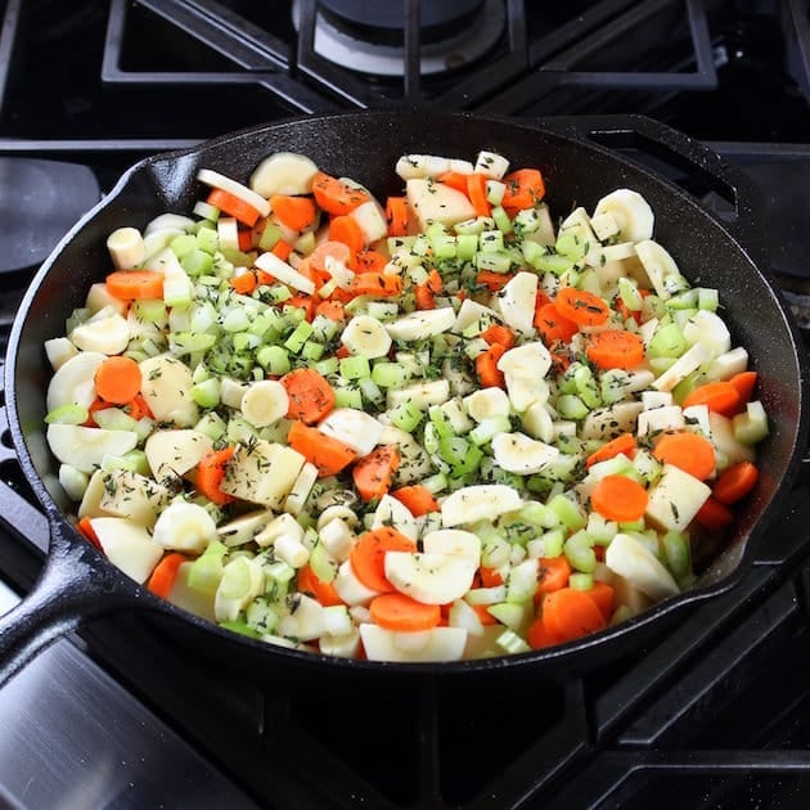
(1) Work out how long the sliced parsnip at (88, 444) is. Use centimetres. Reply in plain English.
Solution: Measured along its longest side, the sliced parsnip at (88, 444) is about 3.3 cm.
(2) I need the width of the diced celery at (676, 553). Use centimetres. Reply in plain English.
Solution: A gripper closing on the diced celery at (676, 553) needs an opening of about 1.0 cm.
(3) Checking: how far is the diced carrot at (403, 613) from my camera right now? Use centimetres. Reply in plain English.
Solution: From where the picture was taken, the diced carrot at (403, 613) is about 57.6 cm away.
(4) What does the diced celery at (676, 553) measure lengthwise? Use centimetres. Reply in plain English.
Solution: The actual length of the diced celery at (676, 553) is close to 1.7 cm.
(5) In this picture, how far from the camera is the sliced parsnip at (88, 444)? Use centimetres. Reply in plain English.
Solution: The photo places the sliced parsnip at (88, 444) at a depth of 63.0 cm.
